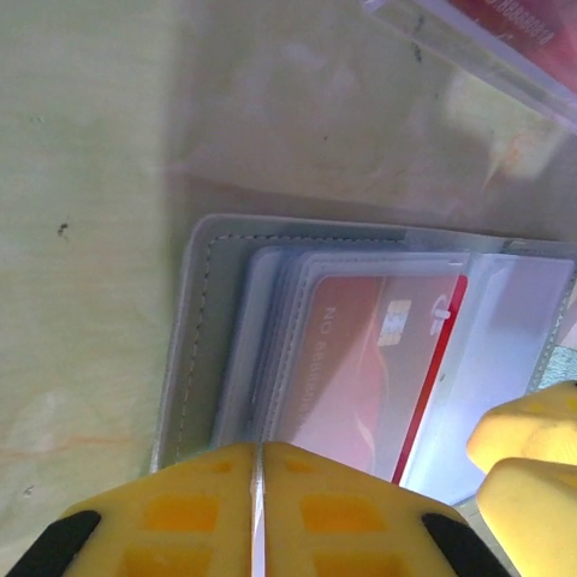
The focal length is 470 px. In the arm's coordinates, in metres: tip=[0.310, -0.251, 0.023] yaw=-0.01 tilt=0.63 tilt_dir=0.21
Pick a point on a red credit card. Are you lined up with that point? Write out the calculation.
Red credit card: pixel (375, 329)
Where the gripper would land, going straight down: (259, 435)
Offset right in the picture ≈ 0.029 m
Offset up in the picture ≈ 0.017 m
Picture right, in the arm's axes = (cos(yaw), sin(yaw)) = (cos(-0.01), sin(-0.01)) = (1.000, -0.010)
Picture up, in the arm's axes = (-sin(yaw), cos(yaw)) = (0.010, 1.000)
Move = offset right × picture right + offset up × picture up = 0.029 × (1.000, -0.010) + 0.017 × (0.010, 1.000) = (0.029, 0.017) m
Goal = tip + move = (0.310, -0.251) + (0.029, 0.017) = (0.339, -0.234) m
Distance to move = √(0.029² + 0.017²) = 0.034 m
Lined up (within 0.02 m)? 0.034 ≥ 0.02, so no
